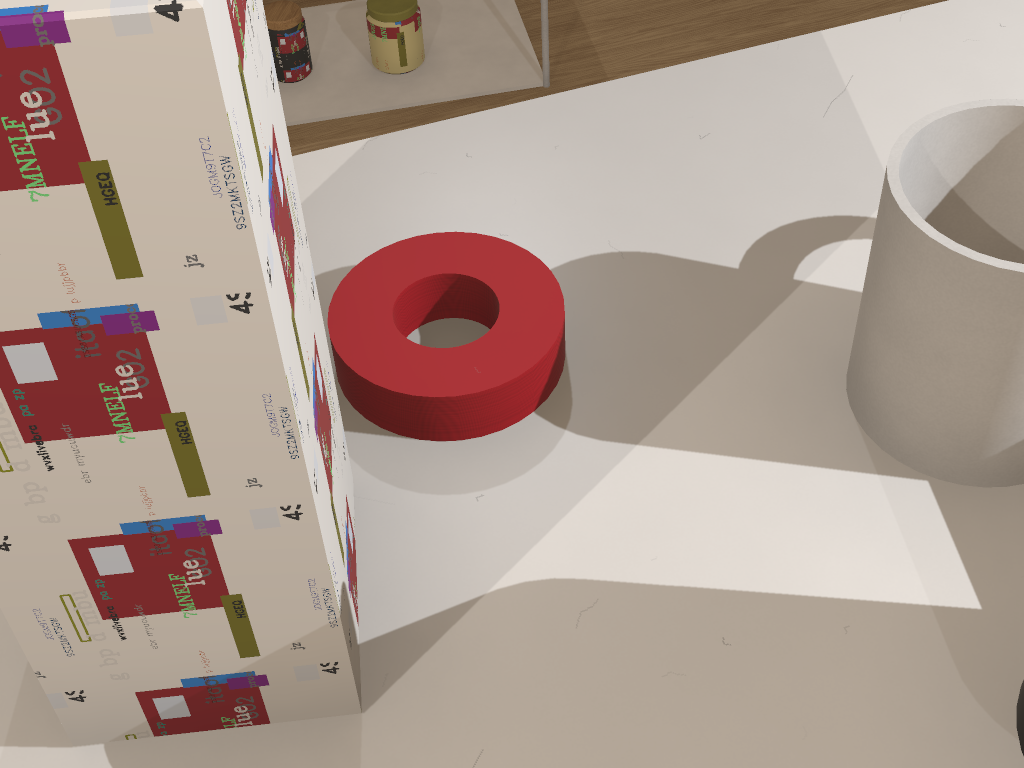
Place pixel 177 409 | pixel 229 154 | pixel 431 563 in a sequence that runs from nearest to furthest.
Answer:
pixel 229 154
pixel 177 409
pixel 431 563

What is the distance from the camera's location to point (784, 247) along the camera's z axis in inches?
18.34

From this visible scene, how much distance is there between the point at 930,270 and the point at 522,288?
126 mm

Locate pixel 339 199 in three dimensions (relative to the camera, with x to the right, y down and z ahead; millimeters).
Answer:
(-59, -64, 492)

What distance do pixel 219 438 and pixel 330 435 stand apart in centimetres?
7.2

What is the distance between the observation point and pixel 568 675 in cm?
35.9

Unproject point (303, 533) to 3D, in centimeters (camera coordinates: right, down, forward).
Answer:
(-4.4, 3.1, 29.9)

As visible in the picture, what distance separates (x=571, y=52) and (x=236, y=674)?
1932 millimetres

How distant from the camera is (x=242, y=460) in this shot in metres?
0.28

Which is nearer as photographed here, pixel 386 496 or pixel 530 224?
pixel 386 496

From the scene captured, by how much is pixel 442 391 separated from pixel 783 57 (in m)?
0.22

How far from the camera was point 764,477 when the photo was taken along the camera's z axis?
1.314 ft

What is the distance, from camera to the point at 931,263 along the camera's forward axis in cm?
35.2

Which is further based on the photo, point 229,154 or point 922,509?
point 922,509

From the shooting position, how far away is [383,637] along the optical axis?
0.37 meters

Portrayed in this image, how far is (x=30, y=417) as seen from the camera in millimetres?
266

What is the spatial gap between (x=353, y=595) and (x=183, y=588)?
65 millimetres

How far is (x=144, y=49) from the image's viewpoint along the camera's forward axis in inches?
8.34

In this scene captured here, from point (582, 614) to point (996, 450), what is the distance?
0.394 ft

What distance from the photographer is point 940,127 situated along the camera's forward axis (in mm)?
383

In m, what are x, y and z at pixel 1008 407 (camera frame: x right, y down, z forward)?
(0.129, 0.006, 0.371)

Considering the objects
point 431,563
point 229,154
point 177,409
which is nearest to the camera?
point 229,154
